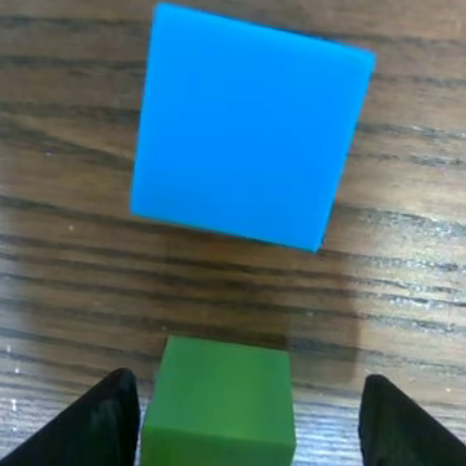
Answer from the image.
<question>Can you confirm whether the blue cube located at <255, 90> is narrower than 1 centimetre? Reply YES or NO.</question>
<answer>NO</answer>
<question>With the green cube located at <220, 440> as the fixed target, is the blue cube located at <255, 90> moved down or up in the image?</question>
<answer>down</answer>
